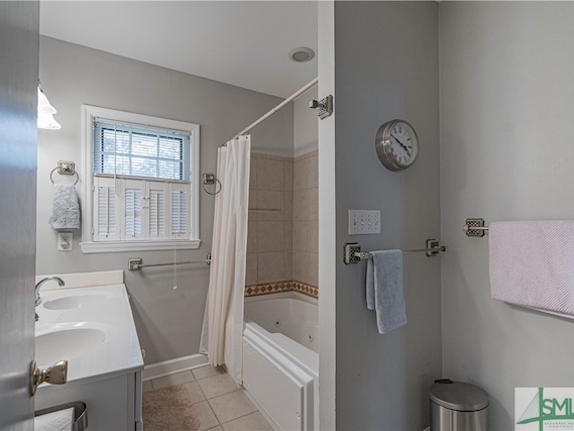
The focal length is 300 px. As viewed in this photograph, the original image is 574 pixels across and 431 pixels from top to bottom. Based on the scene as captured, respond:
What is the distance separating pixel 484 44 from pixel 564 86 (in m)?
0.47

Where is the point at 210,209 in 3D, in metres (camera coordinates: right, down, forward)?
(-0.68, -0.05, 2.70)

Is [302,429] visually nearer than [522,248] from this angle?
No

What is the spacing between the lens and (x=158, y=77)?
2.52m

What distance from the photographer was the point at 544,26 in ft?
4.32

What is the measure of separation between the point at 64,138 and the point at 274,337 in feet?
6.62

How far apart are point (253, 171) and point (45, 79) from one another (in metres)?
1.64

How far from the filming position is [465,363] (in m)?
1.61

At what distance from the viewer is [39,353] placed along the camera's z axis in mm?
1284

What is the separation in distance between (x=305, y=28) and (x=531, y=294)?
2.02 metres

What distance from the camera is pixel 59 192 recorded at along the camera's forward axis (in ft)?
6.84

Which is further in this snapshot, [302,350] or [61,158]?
[61,158]

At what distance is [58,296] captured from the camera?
193 cm

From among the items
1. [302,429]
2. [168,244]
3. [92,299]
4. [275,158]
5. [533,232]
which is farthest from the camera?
[275,158]

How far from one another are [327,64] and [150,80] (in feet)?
5.83

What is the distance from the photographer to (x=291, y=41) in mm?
2180

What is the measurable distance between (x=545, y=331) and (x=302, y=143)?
2342 mm

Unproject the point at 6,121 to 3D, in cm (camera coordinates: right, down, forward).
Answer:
(-41, -14, 45)

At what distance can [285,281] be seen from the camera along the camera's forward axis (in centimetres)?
303

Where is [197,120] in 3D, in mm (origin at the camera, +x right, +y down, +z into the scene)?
(-783, -831, 2652)

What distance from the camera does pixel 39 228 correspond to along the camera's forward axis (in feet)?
6.83

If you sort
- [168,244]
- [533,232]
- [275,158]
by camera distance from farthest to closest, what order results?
[275,158] > [168,244] > [533,232]

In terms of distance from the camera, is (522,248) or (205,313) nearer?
(522,248)
